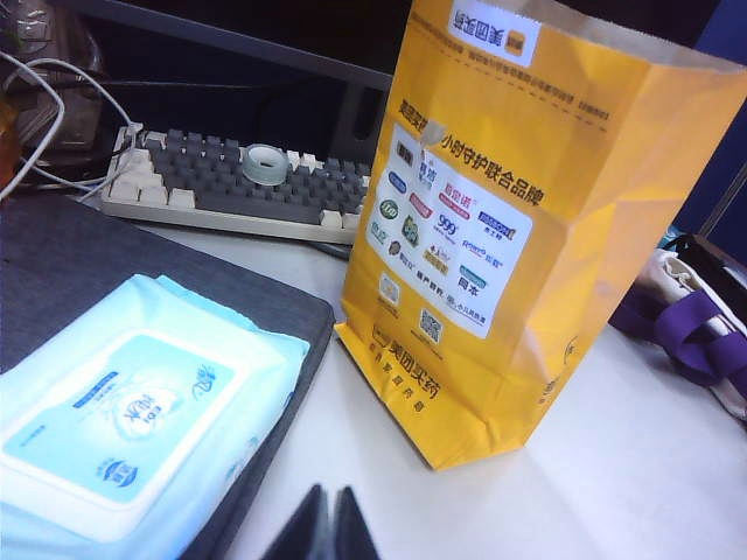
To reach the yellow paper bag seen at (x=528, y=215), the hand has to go right.
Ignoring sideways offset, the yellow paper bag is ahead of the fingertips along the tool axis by 182 mm.
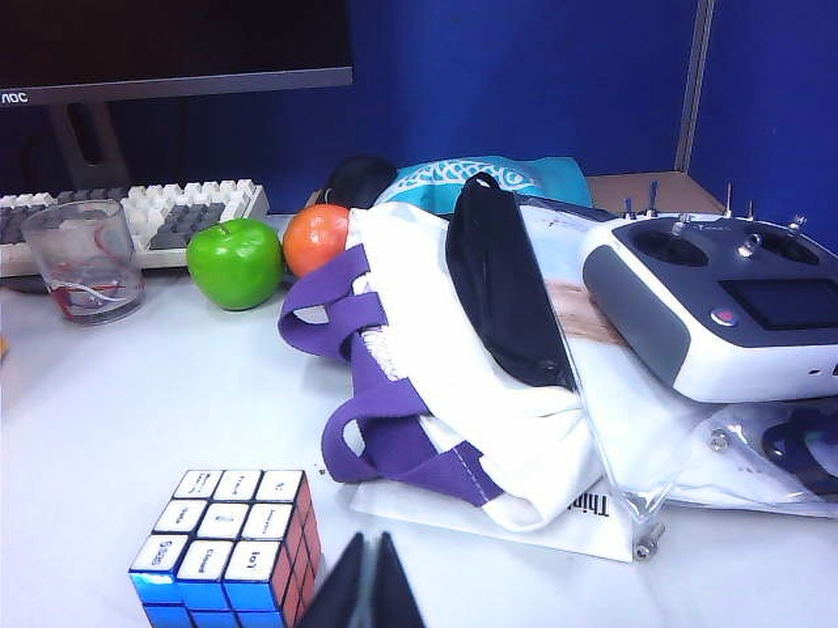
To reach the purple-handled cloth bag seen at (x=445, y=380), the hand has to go right.
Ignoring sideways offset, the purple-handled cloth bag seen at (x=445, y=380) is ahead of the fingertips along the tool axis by 211 mm.
